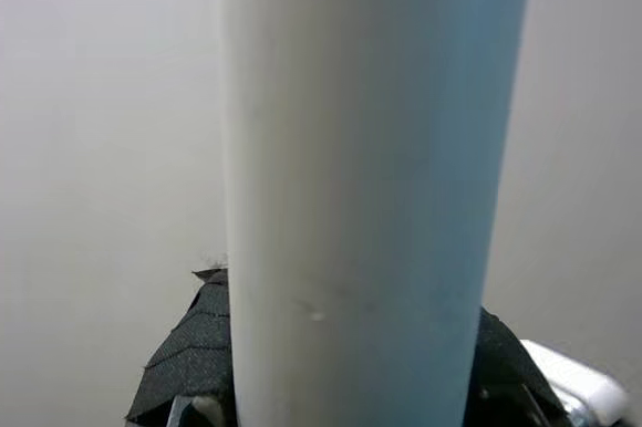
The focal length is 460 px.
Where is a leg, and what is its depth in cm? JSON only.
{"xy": [370, 222], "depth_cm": 5.7}
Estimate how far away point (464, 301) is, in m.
0.063
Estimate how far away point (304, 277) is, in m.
0.059
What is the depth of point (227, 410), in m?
0.063
